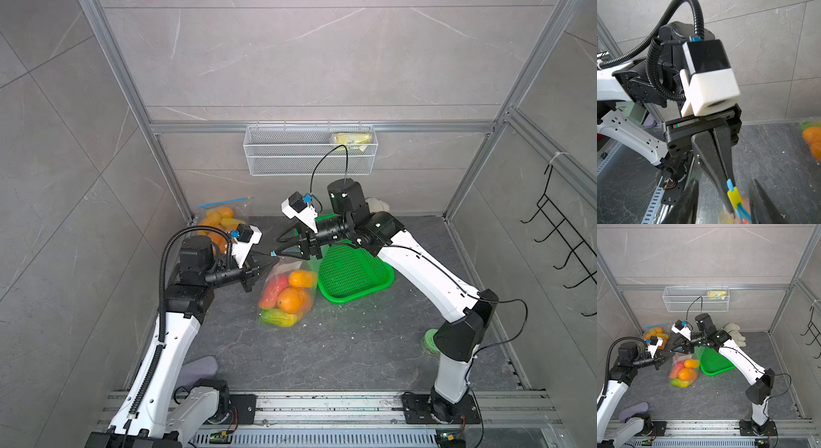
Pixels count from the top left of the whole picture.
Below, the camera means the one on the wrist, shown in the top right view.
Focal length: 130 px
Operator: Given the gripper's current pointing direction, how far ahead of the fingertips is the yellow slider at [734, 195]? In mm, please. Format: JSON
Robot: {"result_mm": 9}
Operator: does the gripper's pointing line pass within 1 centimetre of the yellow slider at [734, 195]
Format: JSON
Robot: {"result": false}
